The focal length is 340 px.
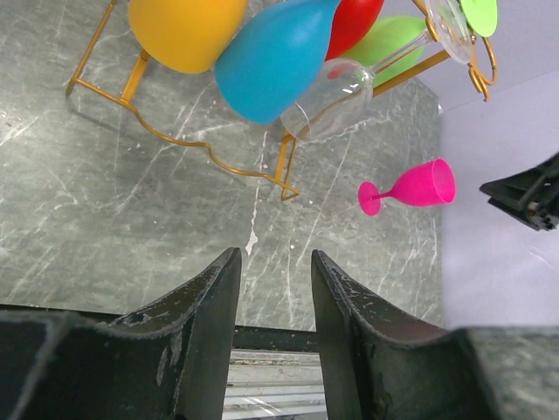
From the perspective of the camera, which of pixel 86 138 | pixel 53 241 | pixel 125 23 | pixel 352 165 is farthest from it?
pixel 352 165

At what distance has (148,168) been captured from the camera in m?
0.45

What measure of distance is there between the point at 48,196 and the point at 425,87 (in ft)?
3.24

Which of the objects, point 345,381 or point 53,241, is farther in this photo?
point 53,241

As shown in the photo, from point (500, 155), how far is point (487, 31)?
66.2 centimetres

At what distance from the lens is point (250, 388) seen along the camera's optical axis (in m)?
0.49

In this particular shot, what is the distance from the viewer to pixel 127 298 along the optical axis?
409mm

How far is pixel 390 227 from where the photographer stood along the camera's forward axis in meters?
0.77

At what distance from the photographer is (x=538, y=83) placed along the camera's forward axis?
86.9 centimetres

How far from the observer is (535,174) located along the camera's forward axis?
1.650 feet

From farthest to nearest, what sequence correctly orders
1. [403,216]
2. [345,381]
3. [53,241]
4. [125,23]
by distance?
[403,216] > [125,23] > [53,241] > [345,381]

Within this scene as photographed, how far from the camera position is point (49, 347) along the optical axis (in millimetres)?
34

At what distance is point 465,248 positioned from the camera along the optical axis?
0.90 meters

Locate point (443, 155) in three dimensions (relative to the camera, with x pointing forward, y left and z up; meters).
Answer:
(1.006, -0.488, 0.168)

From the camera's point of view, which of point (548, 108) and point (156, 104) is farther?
point (548, 108)

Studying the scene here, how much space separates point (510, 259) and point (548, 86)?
450 mm

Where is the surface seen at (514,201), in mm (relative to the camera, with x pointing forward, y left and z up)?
(513, -357, 16)

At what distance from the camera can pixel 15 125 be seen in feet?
1.20

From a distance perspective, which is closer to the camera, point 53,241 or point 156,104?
point 53,241

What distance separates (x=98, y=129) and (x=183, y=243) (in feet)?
0.58

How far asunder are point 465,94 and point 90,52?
3.224 ft

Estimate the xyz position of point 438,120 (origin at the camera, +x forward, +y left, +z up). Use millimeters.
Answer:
(1011, -475, 274)

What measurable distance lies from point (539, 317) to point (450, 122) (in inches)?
23.26
